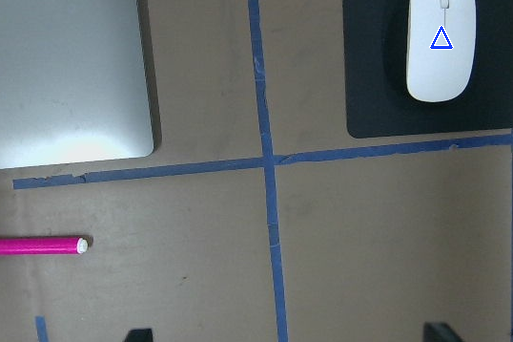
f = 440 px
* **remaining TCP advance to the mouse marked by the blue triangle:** 24.4 cm
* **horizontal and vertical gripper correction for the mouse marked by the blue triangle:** right by 15.1 cm / up by 15.2 cm
